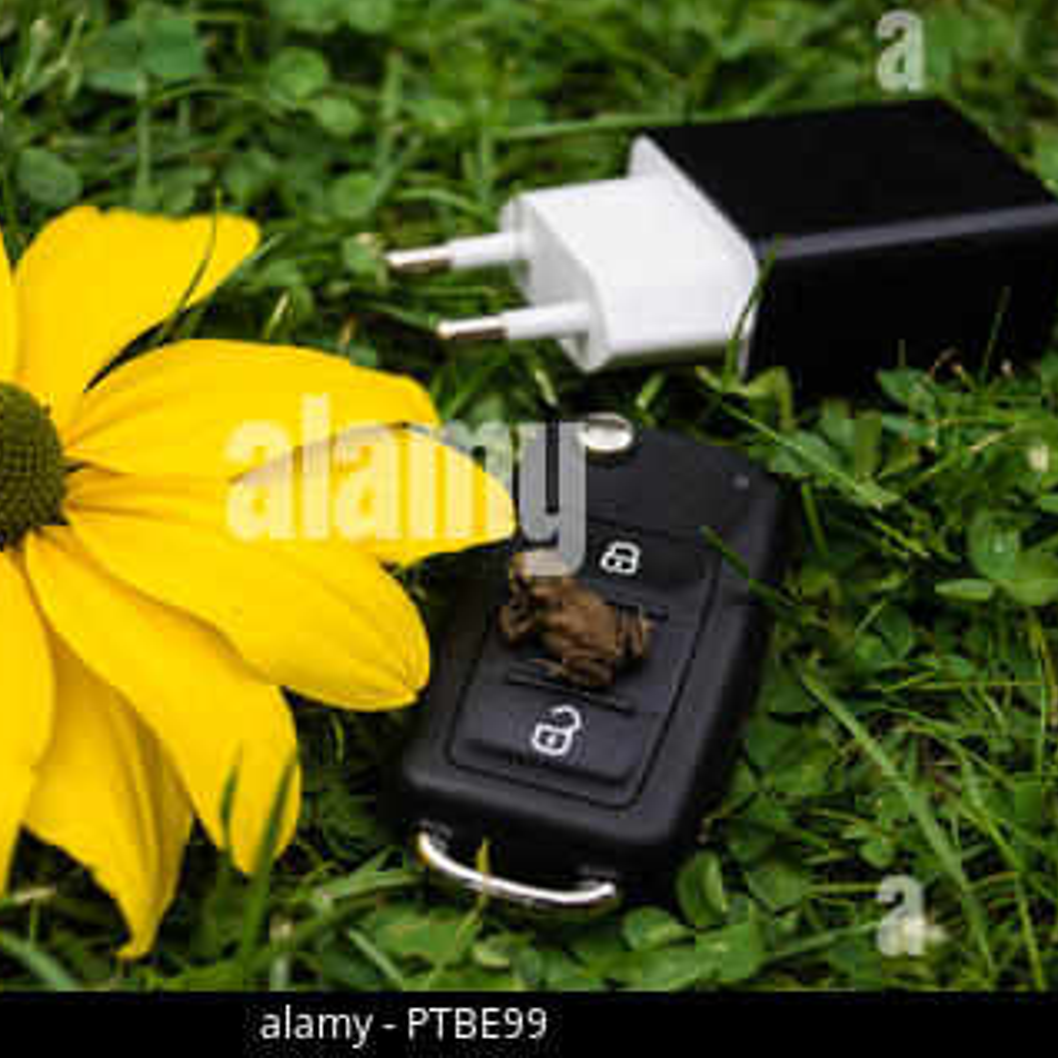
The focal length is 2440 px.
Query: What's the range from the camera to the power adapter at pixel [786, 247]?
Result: about 30.4 cm
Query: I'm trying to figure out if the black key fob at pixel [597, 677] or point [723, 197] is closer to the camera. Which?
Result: the black key fob at pixel [597, 677]
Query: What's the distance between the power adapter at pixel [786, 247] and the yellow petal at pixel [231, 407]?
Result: about 7.9 cm
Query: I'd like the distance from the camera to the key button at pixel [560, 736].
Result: about 26.3 cm
